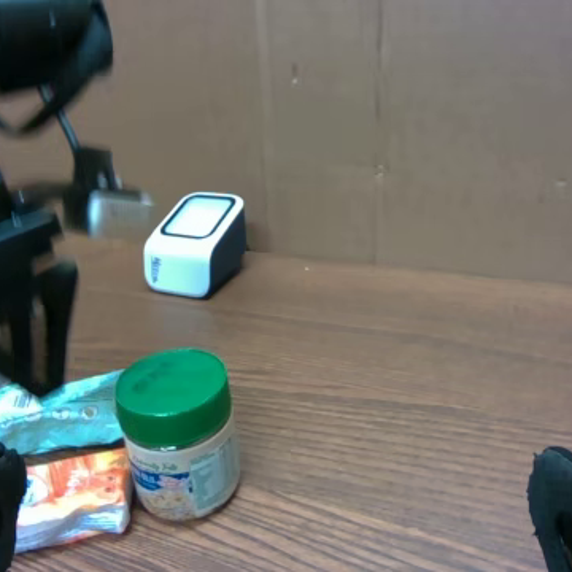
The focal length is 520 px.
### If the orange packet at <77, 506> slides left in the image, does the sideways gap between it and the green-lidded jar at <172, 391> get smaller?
No.

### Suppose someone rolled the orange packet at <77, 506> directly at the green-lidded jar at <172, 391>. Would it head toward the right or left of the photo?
Right.

